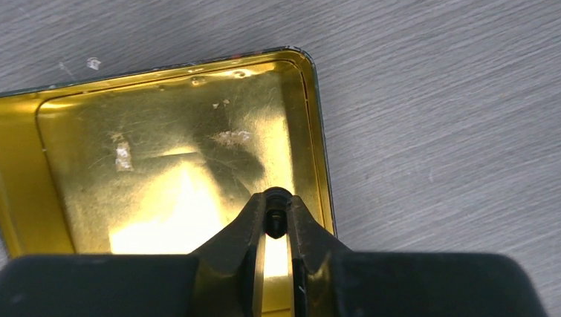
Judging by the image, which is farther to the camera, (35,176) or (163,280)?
(35,176)

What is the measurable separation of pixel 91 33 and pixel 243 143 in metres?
0.115

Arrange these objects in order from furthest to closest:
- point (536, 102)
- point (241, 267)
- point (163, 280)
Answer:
point (536, 102) > point (241, 267) > point (163, 280)

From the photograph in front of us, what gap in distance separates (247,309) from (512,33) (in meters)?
0.236

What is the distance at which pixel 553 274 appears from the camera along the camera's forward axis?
0.236m

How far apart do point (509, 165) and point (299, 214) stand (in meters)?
0.188

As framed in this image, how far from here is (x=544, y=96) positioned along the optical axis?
21.4 cm

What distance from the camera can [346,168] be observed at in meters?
0.217

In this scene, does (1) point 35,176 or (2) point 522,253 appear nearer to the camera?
(1) point 35,176

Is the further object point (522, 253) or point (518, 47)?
point (522, 253)

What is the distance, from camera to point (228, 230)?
0.098m

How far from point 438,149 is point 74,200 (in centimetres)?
24.6

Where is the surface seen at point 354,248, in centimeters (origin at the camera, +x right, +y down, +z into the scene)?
(5.3, 6.4, 22.7)

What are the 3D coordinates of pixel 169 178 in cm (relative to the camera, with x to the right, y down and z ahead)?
(-7.4, 1.3, 21.2)

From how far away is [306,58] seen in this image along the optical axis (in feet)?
0.507

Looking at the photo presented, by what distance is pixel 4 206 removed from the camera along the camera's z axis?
0.540 ft

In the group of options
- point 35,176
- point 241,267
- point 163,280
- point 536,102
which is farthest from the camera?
point 536,102

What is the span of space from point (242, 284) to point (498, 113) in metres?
0.222

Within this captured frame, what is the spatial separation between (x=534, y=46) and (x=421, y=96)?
80mm

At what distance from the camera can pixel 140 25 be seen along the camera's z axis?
198 millimetres

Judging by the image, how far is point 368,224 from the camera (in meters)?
0.225

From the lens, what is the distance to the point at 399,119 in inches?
8.39

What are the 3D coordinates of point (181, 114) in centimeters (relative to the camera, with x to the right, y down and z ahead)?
(-6.3, -2.8, 20.5)
